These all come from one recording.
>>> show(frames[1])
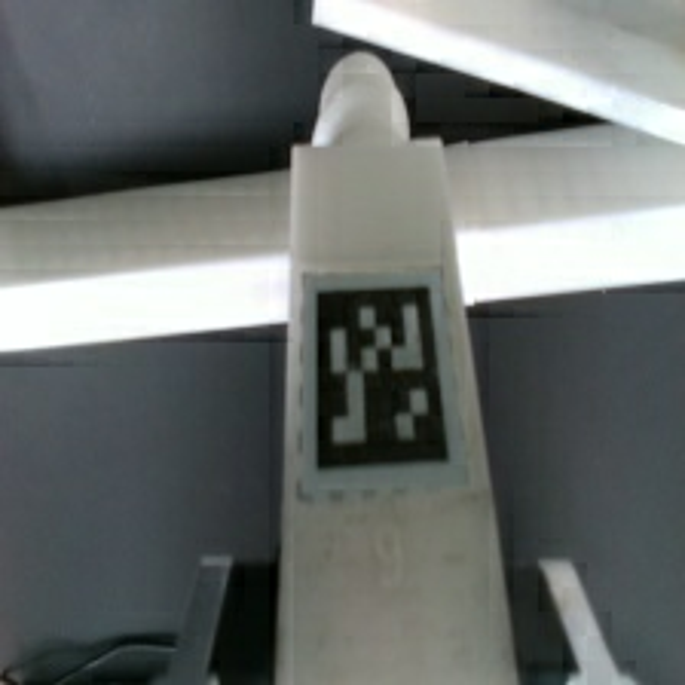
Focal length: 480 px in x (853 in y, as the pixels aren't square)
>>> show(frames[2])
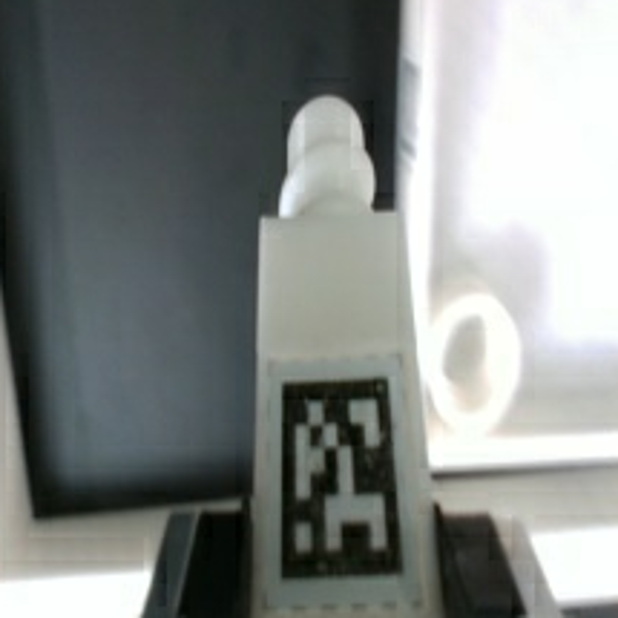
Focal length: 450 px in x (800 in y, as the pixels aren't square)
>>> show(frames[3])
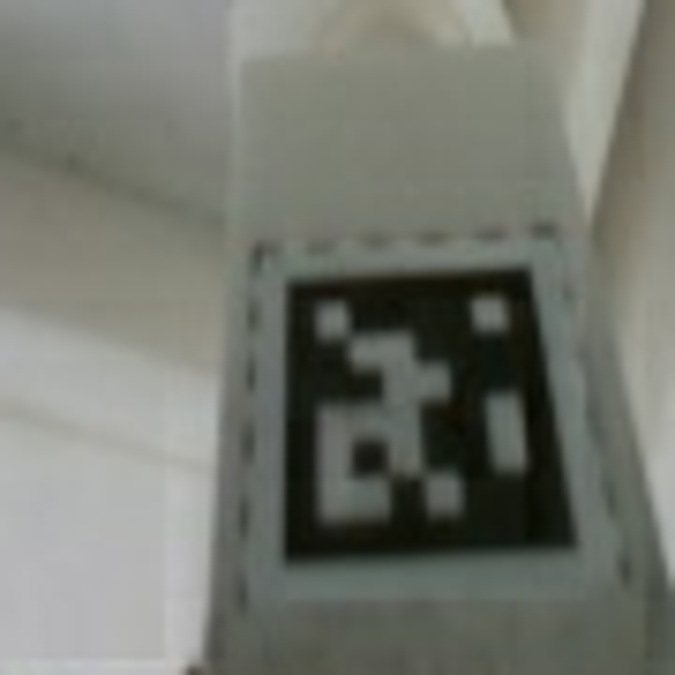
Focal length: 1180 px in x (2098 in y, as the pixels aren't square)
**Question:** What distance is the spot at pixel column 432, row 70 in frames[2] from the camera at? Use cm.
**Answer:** 18.4

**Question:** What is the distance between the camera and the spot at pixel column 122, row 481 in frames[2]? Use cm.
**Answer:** 22.4

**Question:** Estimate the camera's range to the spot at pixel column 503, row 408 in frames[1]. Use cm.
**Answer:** 26.2

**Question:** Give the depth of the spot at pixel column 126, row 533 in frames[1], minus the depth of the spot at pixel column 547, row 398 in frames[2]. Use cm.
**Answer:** 12.3

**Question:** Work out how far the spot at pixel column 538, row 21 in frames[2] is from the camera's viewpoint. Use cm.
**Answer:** 17.9

